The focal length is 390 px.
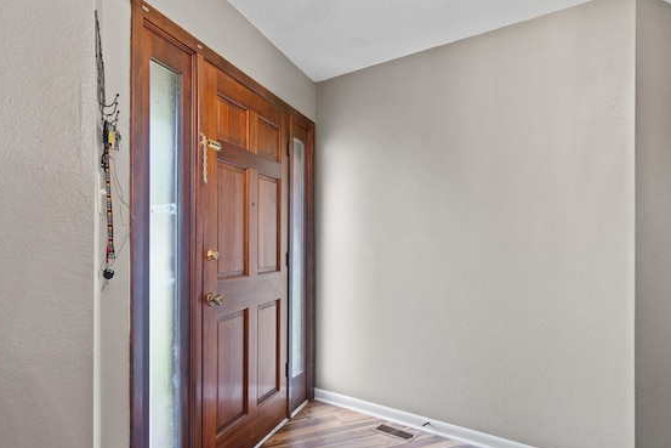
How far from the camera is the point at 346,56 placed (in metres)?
2.59

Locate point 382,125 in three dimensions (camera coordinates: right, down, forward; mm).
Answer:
(323, -672, 2694)

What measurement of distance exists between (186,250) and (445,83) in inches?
71.6

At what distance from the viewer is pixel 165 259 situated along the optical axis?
1.68m

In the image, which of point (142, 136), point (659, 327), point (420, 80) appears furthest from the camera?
point (420, 80)

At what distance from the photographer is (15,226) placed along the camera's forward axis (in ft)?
2.14

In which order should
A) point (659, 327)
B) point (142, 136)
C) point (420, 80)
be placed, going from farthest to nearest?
point (420, 80) > point (659, 327) > point (142, 136)

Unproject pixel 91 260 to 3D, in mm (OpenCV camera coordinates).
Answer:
(-465, 69, 744)

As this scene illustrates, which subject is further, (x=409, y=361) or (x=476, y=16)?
(x=409, y=361)

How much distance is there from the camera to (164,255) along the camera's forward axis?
1675mm

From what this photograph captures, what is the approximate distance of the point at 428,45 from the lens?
246 cm

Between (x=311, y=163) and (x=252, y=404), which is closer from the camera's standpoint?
(x=252, y=404)

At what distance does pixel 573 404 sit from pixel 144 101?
247cm

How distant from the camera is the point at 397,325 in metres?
2.60

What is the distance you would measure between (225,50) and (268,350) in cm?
172

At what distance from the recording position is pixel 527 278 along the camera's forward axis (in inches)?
85.1

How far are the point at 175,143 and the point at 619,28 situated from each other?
2199 millimetres

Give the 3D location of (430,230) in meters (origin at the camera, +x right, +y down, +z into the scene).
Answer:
(0.60, 0.04, 2.49)

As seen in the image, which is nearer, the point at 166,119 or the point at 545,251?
the point at 166,119

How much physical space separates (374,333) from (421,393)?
48 centimetres

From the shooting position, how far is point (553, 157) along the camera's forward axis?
2096 mm

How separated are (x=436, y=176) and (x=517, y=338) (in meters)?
1.05

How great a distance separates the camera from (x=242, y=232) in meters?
2.16
